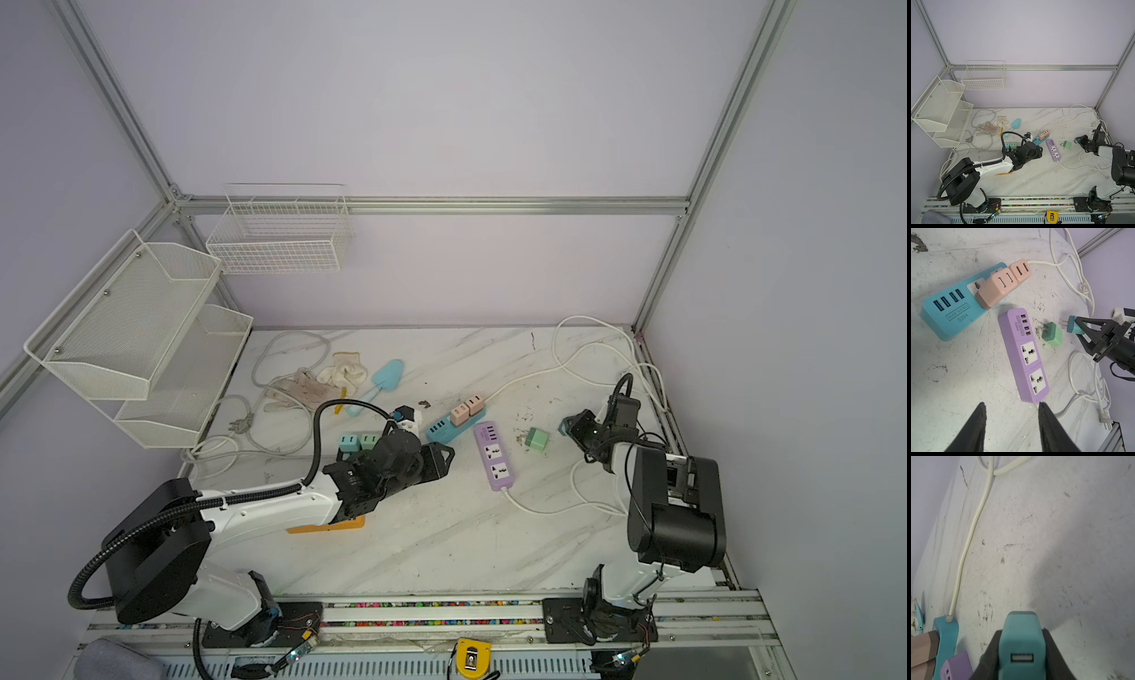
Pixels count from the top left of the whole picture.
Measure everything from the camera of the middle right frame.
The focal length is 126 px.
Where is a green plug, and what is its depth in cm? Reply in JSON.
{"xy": [1052, 334], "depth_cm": 29.1}
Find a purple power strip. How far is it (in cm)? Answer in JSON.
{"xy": [1024, 354], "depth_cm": 21.8}
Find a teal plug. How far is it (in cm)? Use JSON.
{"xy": [1071, 323], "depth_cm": 34.1}
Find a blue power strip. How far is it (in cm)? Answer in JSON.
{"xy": [952, 311], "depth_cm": 15.6}
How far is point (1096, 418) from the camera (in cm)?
40.1
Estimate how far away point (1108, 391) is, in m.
0.51
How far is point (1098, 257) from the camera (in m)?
0.57
